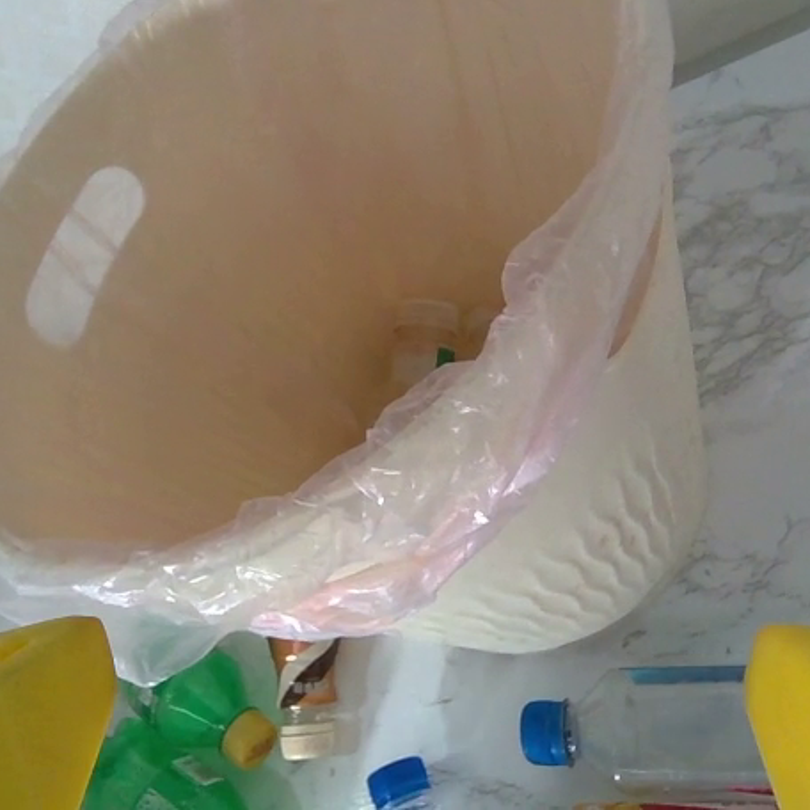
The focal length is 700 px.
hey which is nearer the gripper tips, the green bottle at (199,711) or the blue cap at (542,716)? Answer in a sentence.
Considering the green bottle at (199,711) and the blue cap at (542,716), the one nearest the gripper tips turns out to be the blue cap.
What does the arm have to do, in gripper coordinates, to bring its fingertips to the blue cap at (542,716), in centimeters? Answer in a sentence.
The TCP reaches the blue cap at (542,716) after a tool-frame translation of 5.6 cm right, 22.5 cm down and 18.1 cm forward.
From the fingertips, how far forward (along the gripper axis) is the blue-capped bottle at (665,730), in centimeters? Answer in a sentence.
The forward distance from the fingertips along the gripper's pointing direction to the blue-capped bottle at (665,730) is 17.3 cm.
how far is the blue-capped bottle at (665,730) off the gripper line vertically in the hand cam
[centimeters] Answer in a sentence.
Viewed through the wrist-mounted camera, the blue-capped bottle at (665,730) is displaced vertically from the gripper's boresight by 22.4 cm down.
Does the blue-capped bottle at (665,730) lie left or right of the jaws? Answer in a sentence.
To grasp the blue-capped bottle at (665,730), the jaws have to slide right.
